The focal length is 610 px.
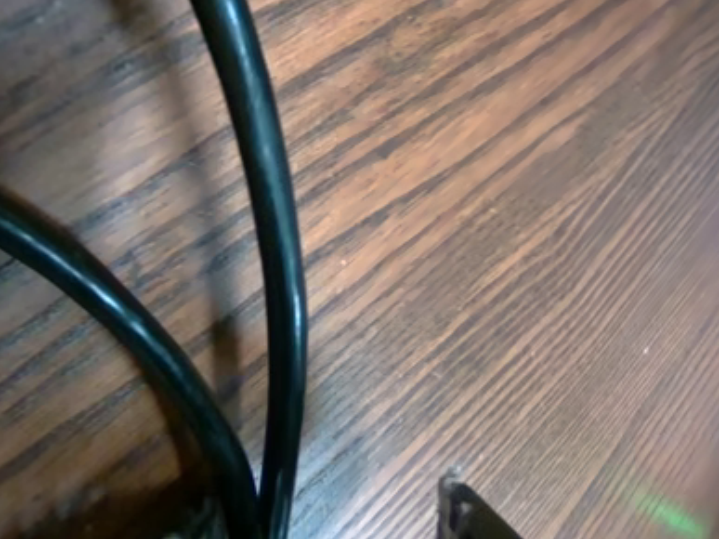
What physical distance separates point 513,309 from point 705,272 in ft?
0.343

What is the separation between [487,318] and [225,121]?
7.2cm

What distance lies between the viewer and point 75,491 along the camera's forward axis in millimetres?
77

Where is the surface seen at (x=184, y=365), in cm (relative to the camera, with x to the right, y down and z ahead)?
(-2.4, 1.3, 8.0)

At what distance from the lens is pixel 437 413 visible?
12.5 cm

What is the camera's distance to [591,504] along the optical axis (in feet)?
0.629

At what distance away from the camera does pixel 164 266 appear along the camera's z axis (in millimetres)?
78

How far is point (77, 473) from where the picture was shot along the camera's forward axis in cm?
7.7

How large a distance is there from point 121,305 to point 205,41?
33mm

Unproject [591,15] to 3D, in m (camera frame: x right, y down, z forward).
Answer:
(0.047, -0.051, 0.124)

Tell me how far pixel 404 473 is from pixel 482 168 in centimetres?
6.3

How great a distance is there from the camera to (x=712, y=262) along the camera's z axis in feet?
0.666

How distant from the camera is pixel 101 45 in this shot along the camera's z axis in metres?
0.067

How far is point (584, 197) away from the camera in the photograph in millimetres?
140

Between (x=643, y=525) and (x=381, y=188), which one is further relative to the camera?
(x=643, y=525)

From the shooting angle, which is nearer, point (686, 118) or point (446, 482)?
point (446, 482)

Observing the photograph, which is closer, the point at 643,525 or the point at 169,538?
the point at 169,538

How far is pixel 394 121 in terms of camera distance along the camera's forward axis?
0.321 feet

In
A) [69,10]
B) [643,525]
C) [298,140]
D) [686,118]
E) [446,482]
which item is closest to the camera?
[69,10]

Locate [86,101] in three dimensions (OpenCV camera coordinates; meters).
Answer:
(-0.031, -0.019, 0.067)

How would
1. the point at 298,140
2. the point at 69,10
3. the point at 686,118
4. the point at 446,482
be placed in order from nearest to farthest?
the point at 69,10, the point at 298,140, the point at 446,482, the point at 686,118

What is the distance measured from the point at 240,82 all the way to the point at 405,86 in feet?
0.114
